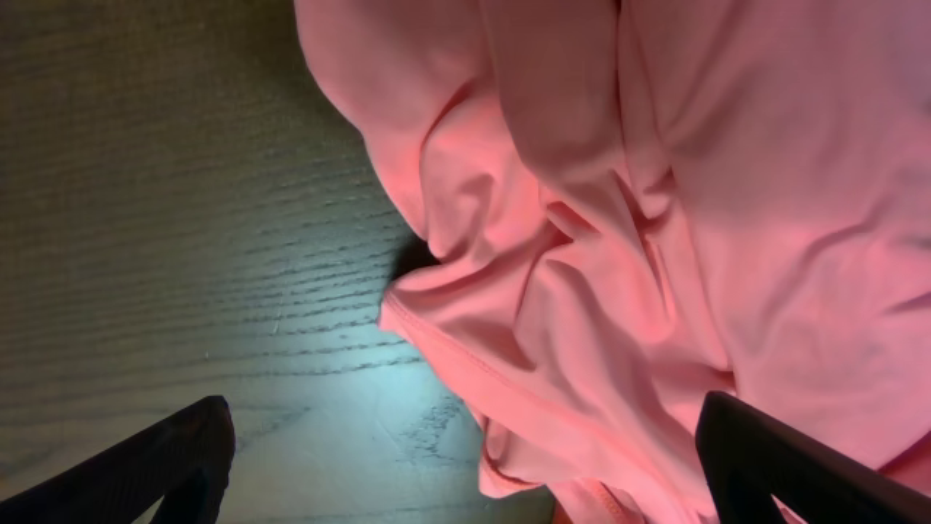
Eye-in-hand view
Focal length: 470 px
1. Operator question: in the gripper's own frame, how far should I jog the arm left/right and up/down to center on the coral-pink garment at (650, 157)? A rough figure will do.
right: 6 centimeters / up: 4 centimeters
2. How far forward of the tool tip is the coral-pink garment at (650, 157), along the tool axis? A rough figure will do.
7 centimeters
